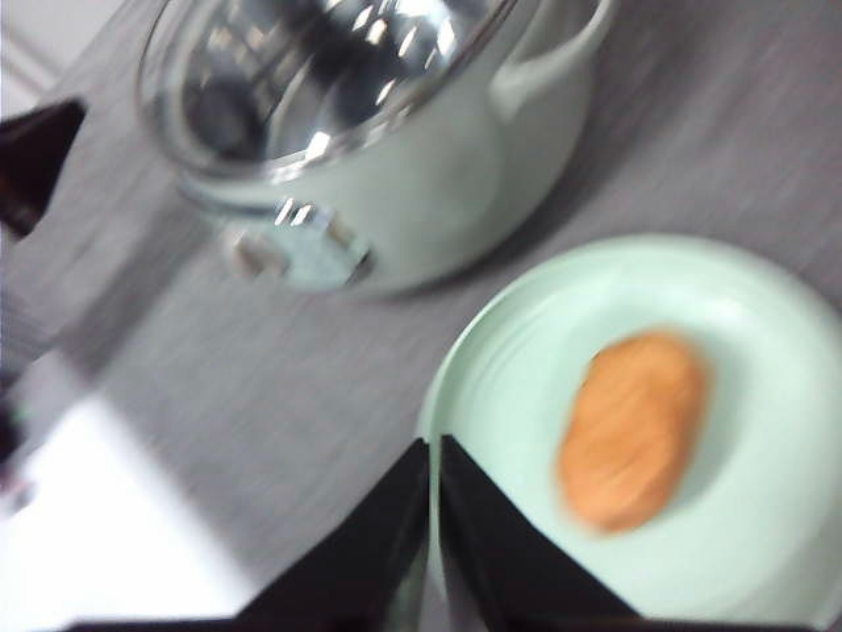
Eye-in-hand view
If this image were rotated a full 360 degrees, on which side of the potato would the steamer be, left or right?
Answer:
Left
If the wrist camera were aimed at the potato, which way should it pan to aim at the steamer, left or right?
Answer:
Left
